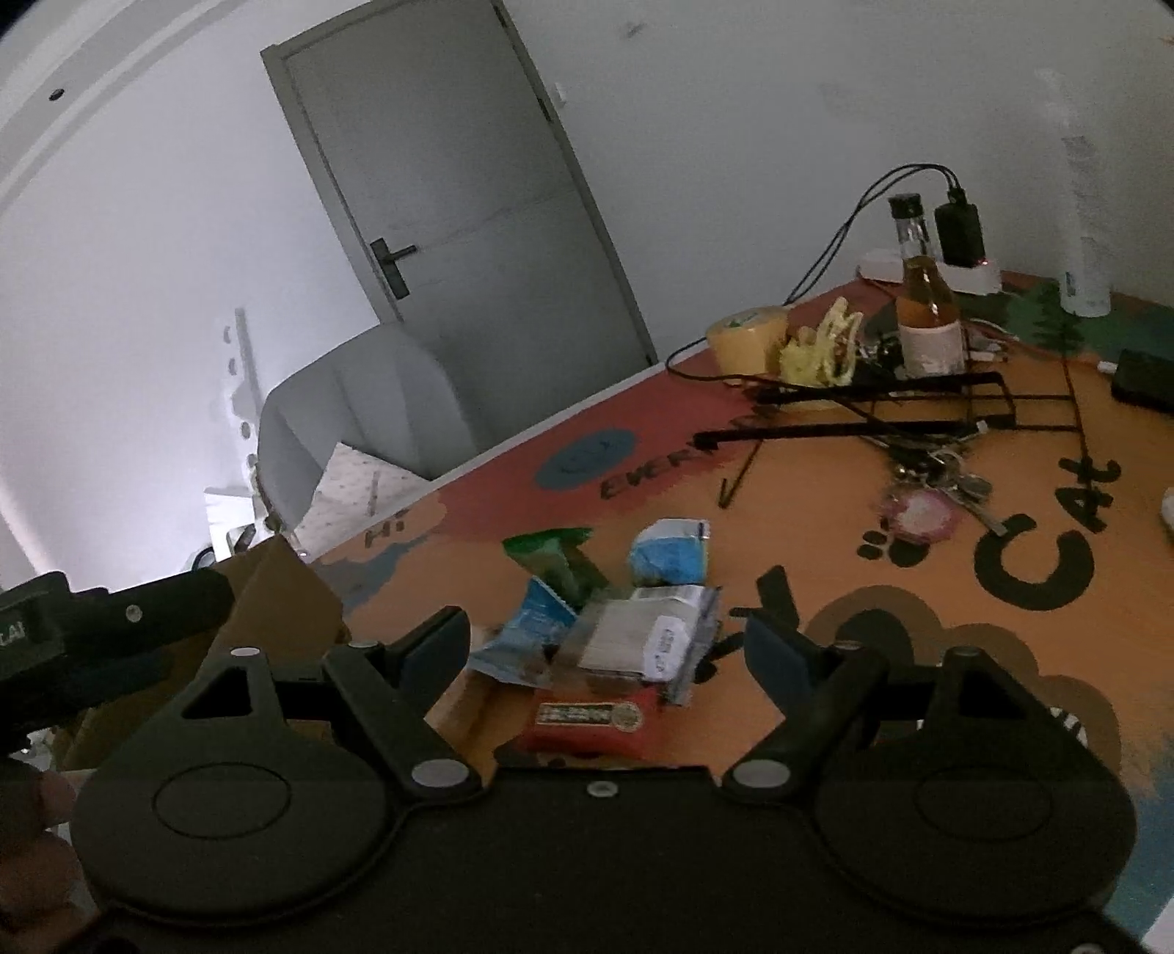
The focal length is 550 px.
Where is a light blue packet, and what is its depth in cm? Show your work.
Location: (672, 555)
Opposite edges: (629, 552), (707, 552)
Size in the image = 707 - 629 = 78 px
True size ≈ 4.4 cm
Distance from the camera = focal length · true size / size in the image = 550 · 4.4 / 78 = 31.0 cm
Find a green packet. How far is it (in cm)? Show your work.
Location: (562, 558)
Opposite edges: (541, 580), (584, 527)
Size in the image = √((584 - 541)² + (580 - 527)²) = 68 px
True size ≈ 3.9 cm
Distance from the camera = focal length · true size / size in the image = 550 · 3.9 / 68 = 31.5 cm
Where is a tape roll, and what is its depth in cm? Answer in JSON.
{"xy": [745, 335], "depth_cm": 46.8}
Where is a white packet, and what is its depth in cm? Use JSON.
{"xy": [646, 635], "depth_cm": 24.4}
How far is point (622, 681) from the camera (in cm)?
24.3
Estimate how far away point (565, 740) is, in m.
0.229
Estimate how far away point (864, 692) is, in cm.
7.3
